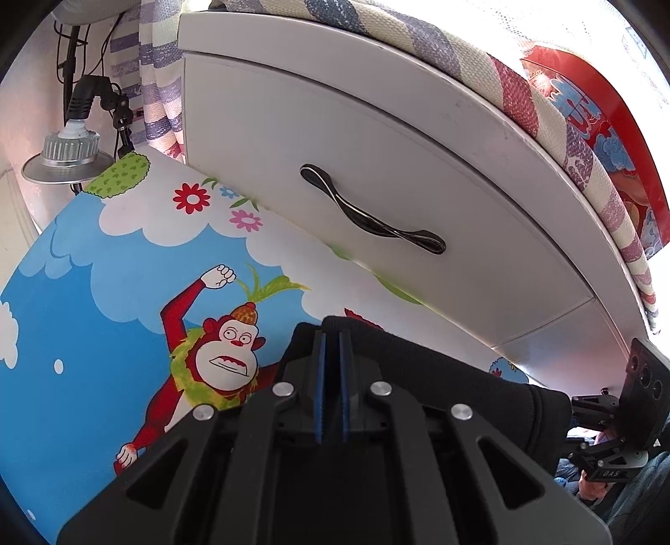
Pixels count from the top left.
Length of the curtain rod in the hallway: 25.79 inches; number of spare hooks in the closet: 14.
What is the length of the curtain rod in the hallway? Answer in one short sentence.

The curtain rod in the hallway is 25.79 inches long.

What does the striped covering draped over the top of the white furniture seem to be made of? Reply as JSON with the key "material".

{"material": "fabric"}

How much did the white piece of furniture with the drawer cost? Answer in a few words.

Can't tell from the photo.

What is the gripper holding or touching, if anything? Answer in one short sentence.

The gripper appears to be touching a piece of black fabric.

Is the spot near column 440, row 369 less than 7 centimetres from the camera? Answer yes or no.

No.

